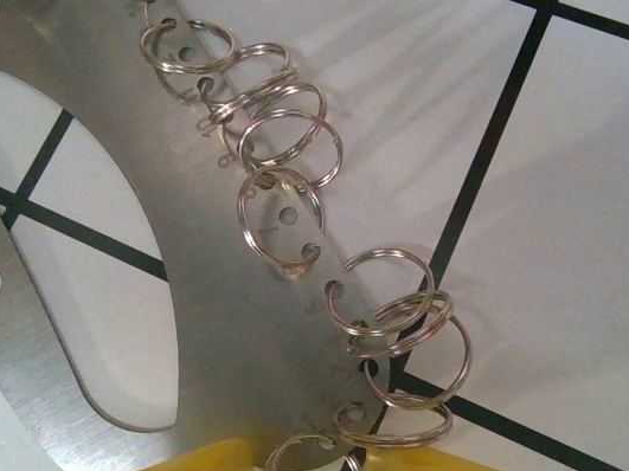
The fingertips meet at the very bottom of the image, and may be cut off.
Forward distance along the tool axis, fingertips to the metal plate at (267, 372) (centimeters)? 1.6 cm
How far left or right should I steer the arm to line up with the metal plate (centimeters)? left 0.9 cm
Along the hand's up/down axis, how far is the metal plate from the gripper's pointing line (centimeters)? up 1.0 cm
